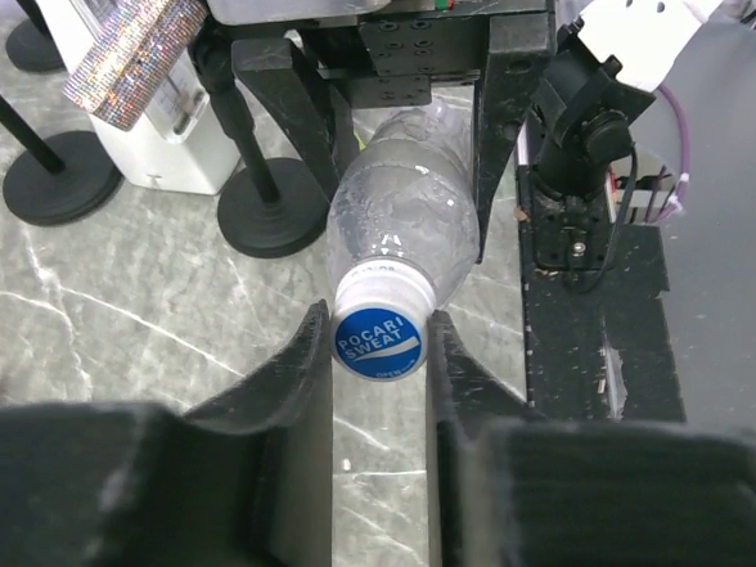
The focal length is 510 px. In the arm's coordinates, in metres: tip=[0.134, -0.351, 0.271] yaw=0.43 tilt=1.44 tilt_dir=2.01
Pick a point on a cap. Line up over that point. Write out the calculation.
Cap: pixel (377, 342)
Spot straight below the gripper: (389, 321)
Error right in the picture ~ 0.001 m
Error up in the picture ~ -0.019 m
Picture right, in the arm's axes = (cos(yaw), sin(yaw)) = (cos(0.43), sin(0.43)) = (0.909, 0.417)
Picture up, in the arm's axes = (-sin(yaw), cos(yaw)) = (-0.417, 0.909)
Move = error right * picture right + error up * picture up = 0.001 * (0.909, 0.417) + (-0.019) * (-0.417, 0.909) = (0.009, -0.017) m
New position = tip + move = (0.134, -0.351) + (0.009, -0.017) = (0.143, -0.368) m
Length of the move = sqrt(0.009**2 + (-0.017)**2) = 0.019 m
Lined up before the move (within 0.02 m)? 0.019 < 0.02, so yes
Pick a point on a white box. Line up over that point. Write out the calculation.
White box: pixel (180, 117)
Spot straight below the gripper: (389, 321)
Error right in the picture ~ -0.209 m
Error up in the picture ~ 0.278 m
Picture right, in the arm's axes = (cos(yaw), sin(yaw)) = (cos(0.43), sin(0.43)) = (0.909, 0.417)
Picture up, in the arm's axes = (-sin(yaw), cos(yaw)) = (-0.417, 0.909)
Move = error right * picture right + error up * picture up = -0.209 * (0.909, 0.417) + 0.278 * (-0.417, 0.909) = (-0.306, 0.166) m
New position = tip + move = (0.134, -0.351) + (-0.306, 0.166) = (-0.172, -0.185) m
Length of the move = sqrt((-0.306)**2 + 0.166**2) = 0.348 m
Lined up before the move (within 0.02 m)? 0.348 >= 0.02, so no
